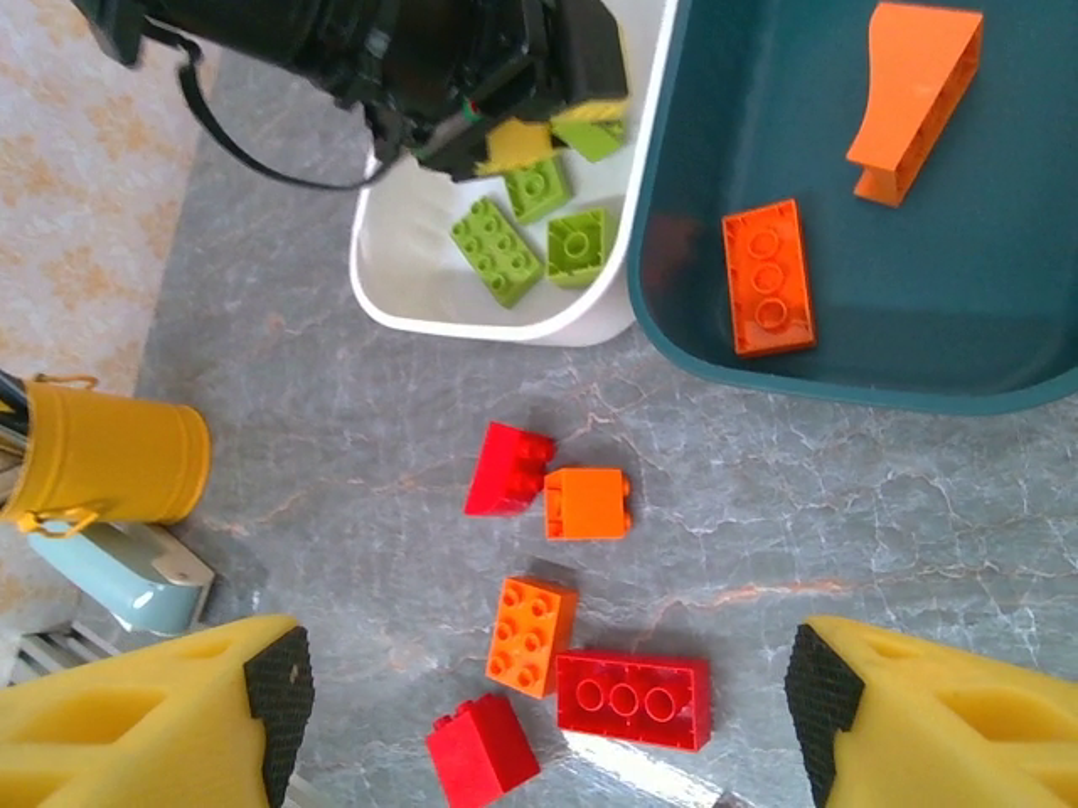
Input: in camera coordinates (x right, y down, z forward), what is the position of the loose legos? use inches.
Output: 1.5, 5.0, 11.0
